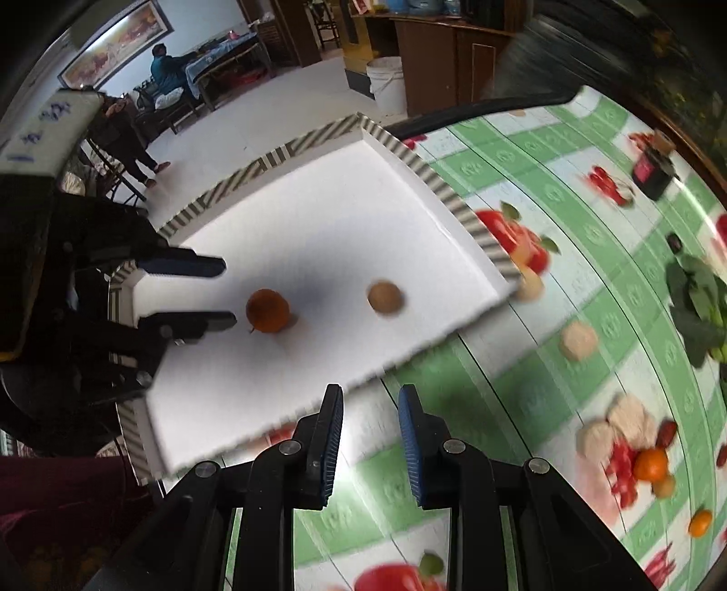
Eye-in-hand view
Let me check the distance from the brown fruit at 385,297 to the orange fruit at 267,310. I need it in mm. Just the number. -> 79
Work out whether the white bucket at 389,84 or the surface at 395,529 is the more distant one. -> white bucket at 389,84
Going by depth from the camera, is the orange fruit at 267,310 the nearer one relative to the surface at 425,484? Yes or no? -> No
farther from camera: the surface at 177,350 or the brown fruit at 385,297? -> surface at 177,350
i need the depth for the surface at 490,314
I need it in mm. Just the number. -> 186
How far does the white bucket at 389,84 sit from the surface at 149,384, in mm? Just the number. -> 1872
